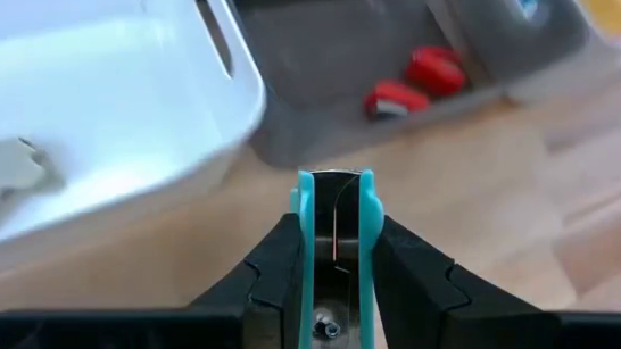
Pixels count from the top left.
Which is closer to the camera if you compare the cyan staple remover at <334, 233> and pixel <528, 157>?
Answer:
cyan staple remover at <334, 233>
What distance separates the white bin at <72, 115> from the camera in inches? Just the number.
Answer:
7.6
Which one is closer to the lens, pixel <404, 36> or pixel <297, 93>, in this image?
Answer:
pixel <297, 93>
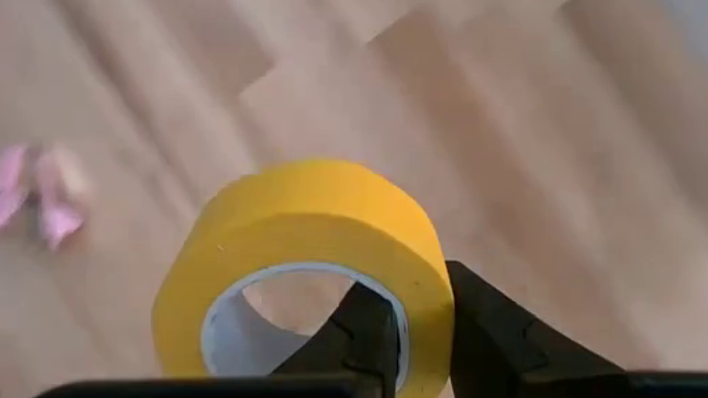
Which is closer to the camera if you compare the yellow tape roll at <304, 264> and pixel <111, 140>?
Answer:
yellow tape roll at <304, 264>
What distance separates pixel <589, 339> from the camera in inches? Just the number.
Answer:
9.2
Which one is closer to the lens, pixel <358, 361> or pixel <479, 123>, in this image?
Answer:
pixel <358, 361>
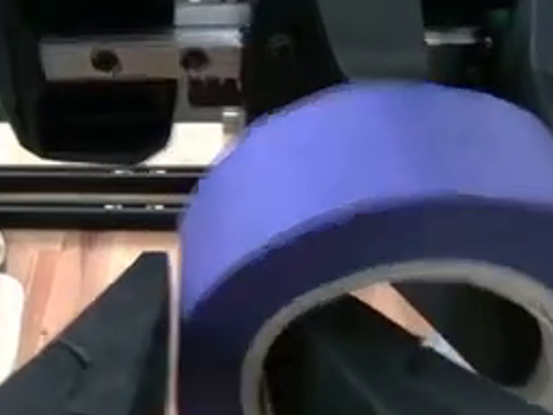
Which is closer to the camera if you compare pixel <74, 128> and pixel <402, 400>?
Answer:
pixel <402, 400>
What distance separates pixel <385, 413> from the camera in inches? Just the number.
Answer:
2.6
Which one is closer to the lens, pixel <327, 251> or pixel <411, 407>, in this image?
Answer:
pixel <411, 407>
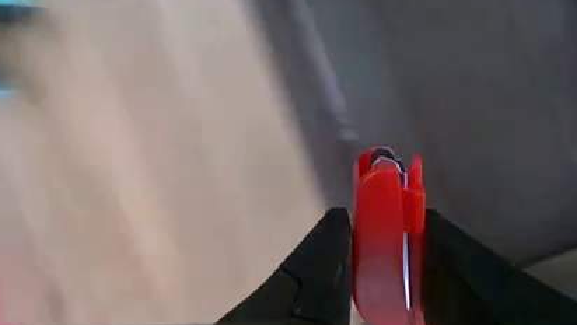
Which is closer to the camera if you compare pixel <509, 248> and the small red stapler remover at <387, 240>?
Answer:
small red stapler remover at <387, 240>
What distance separates pixel <350, 144> from the camera in inches? Just the number.
Answer:
7.6
Which one is closer to the lens, pixel <297, 258> or pixel <406, 45>, in this image?
Answer:
pixel <297, 258>
